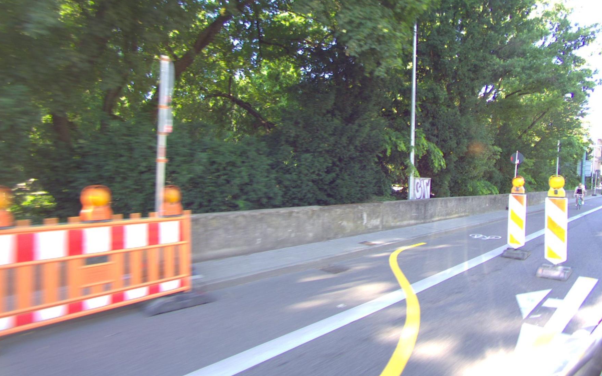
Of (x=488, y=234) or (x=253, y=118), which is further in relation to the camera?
(x=253, y=118)

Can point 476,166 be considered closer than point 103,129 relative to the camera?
No

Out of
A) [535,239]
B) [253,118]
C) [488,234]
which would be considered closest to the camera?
[535,239]

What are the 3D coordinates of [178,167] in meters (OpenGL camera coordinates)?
(-2.32, 0.38, -6.40)

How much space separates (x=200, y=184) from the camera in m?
6.79

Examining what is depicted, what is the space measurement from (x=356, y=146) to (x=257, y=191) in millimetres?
4491

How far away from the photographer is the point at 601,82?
2182 centimetres

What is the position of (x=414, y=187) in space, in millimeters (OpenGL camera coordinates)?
(4010, 33, -12198)

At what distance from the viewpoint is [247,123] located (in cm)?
1996

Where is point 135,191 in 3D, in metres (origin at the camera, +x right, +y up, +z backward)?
(-3.05, -0.06, -6.18)

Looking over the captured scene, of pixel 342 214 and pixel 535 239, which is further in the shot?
pixel 535 239

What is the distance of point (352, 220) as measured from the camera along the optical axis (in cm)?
862

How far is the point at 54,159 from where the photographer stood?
6349 millimetres

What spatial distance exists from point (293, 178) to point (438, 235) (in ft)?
14.3

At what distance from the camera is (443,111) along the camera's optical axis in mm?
14283

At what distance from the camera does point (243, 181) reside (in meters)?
7.49

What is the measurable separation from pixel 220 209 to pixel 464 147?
11.2 meters

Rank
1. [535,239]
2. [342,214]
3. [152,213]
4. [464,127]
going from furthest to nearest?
[464,127] → [535,239] → [342,214] → [152,213]

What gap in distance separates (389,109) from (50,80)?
41.4ft

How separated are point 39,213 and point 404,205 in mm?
9873

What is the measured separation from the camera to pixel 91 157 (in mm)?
6194

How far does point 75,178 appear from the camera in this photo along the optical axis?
6219 millimetres

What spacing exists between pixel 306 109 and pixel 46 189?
634cm
